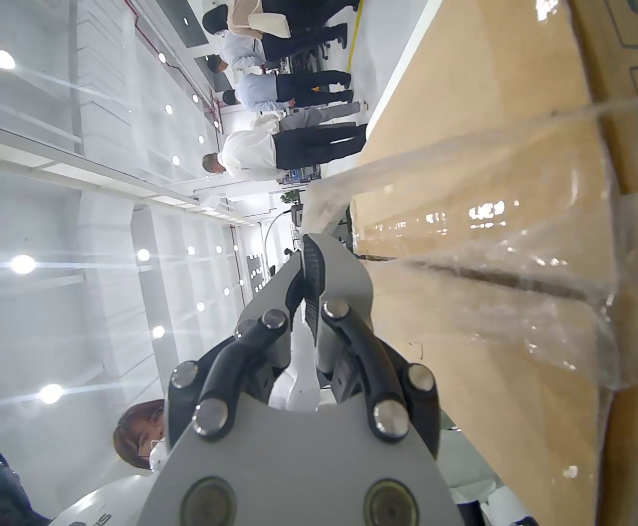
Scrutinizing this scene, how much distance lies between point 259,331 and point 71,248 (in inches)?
179.78

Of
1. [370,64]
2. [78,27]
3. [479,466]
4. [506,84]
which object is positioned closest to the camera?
[506,84]

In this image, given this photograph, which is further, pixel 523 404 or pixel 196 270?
pixel 196 270

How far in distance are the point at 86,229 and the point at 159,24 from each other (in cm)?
427.9

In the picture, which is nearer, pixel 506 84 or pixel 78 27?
pixel 506 84

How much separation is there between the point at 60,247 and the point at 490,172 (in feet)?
14.910

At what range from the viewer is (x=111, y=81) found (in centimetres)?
364.1

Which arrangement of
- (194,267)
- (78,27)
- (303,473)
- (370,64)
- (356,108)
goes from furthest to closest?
(194,267)
(78,27)
(356,108)
(370,64)
(303,473)

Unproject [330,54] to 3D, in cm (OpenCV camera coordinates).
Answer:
(26.6, -271.2, 309.3)

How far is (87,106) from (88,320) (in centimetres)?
316.1

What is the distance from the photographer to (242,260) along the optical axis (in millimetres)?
7111

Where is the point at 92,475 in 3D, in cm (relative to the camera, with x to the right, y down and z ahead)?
(-291.4, 298.0, 278.2)

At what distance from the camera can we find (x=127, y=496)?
0.954 feet

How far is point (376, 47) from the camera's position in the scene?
1.785m

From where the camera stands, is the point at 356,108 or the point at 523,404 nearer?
the point at 523,404

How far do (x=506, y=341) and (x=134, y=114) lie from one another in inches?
224.94

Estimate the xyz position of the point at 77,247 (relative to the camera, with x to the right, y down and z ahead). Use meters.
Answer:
(-3.352, -0.084, 3.238)

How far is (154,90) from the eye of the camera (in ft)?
14.842

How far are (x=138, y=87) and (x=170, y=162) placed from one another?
1.386 m

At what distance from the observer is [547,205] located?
7.2 centimetres

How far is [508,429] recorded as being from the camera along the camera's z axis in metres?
0.105

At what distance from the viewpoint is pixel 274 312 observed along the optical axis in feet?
0.279

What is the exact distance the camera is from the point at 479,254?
108 millimetres
